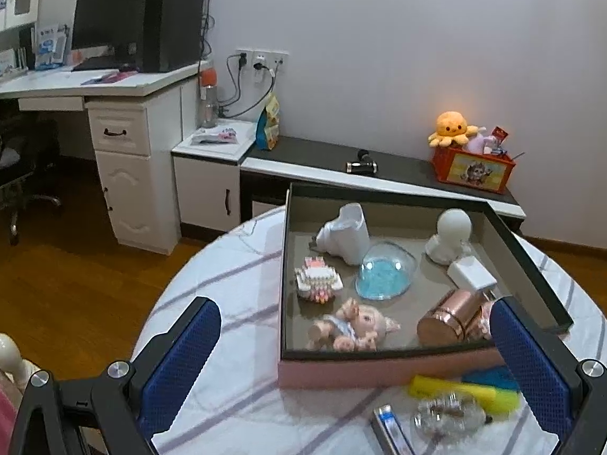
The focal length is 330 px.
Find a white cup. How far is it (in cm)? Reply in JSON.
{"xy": [346, 233], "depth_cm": 33.6}
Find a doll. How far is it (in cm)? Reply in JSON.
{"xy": [354, 326], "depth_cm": 25.0}
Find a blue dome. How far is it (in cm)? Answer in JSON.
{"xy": [383, 274], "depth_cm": 35.5}
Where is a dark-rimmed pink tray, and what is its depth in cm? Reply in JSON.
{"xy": [385, 373], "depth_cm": 23.1}
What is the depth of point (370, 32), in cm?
123.2
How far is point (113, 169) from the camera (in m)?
0.993
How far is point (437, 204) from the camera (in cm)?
43.2
